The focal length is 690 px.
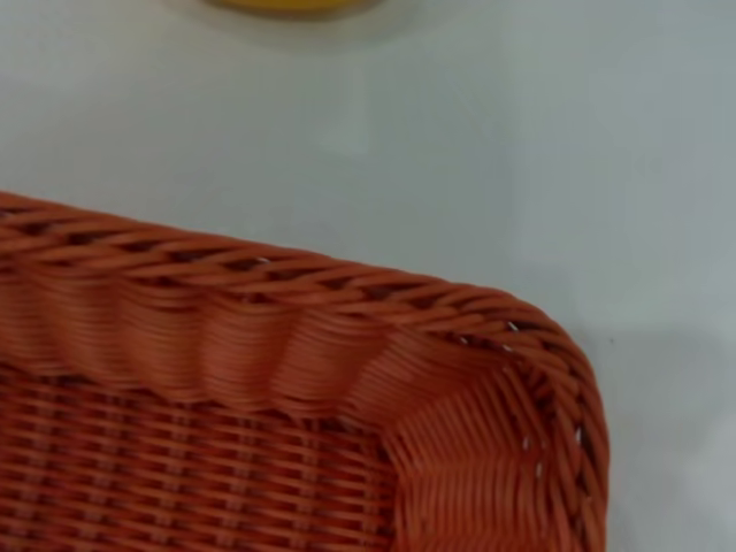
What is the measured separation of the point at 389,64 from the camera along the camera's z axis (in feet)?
0.914

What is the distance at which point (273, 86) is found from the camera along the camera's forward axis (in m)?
0.267

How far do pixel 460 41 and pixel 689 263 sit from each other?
13.2 cm

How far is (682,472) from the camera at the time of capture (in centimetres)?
27.2

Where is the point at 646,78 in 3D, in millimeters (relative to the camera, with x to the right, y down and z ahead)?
(118, -86, 305)

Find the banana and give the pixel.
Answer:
(293,6)

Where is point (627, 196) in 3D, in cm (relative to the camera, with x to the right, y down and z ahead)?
(10.4, -3.4, 29.1)

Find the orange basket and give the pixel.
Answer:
(289, 277)

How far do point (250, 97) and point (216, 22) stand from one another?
3.2 cm

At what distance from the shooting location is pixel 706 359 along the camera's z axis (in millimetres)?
284

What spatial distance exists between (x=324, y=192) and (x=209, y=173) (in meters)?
0.042

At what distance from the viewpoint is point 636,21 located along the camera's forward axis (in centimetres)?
31.1

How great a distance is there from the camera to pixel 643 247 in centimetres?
28.8

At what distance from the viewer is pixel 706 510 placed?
27.2 cm

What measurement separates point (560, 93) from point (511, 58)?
0.026 m

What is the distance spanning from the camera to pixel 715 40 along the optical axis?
0.321 m
